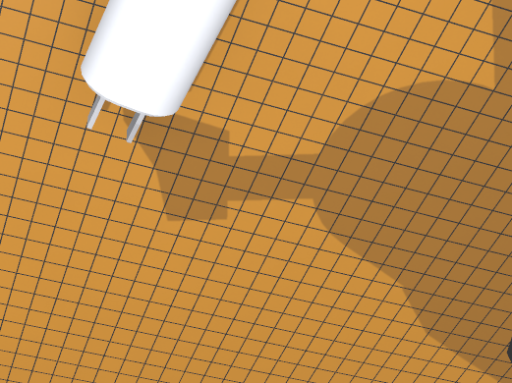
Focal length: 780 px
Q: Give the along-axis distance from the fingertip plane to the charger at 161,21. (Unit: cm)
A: 9.5
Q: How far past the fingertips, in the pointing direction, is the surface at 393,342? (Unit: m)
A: 0.124
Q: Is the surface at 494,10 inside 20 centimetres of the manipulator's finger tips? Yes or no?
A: Yes
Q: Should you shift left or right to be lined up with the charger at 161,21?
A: left
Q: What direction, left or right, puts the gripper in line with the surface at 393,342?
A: right
